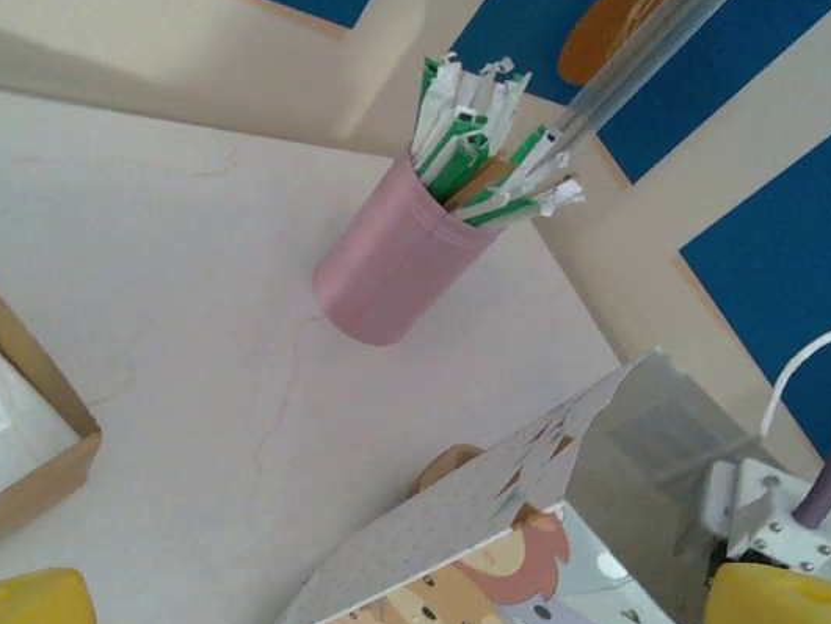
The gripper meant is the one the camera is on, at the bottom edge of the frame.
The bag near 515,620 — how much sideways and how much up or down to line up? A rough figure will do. Approximately 42 millimetres right and 100 millimetres down.
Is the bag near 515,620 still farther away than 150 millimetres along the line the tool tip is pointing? no
